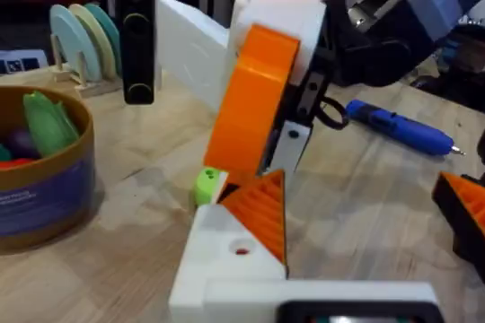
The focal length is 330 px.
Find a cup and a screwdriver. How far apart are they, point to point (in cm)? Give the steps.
Cup: at (45, 180), depth ~ 25.7 cm
Screwdriver: at (400, 126), depth ~ 60.1 cm
Offset across the image ~ 40.8 cm
Depth offset = 60.1 - 25.7 = 34.4 cm
Total distance = sqrt(offset across the image**2 + depth offset**2) = sqrt(40.8**2 + 34.4**2) = 53.4 cm
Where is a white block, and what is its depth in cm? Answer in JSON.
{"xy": [279, 19], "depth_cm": 12.2}
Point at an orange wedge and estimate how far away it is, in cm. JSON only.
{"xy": [256, 100], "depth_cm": 11.2}
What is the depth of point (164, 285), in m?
0.293
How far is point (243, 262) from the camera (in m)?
0.142
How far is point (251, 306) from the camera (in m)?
0.118
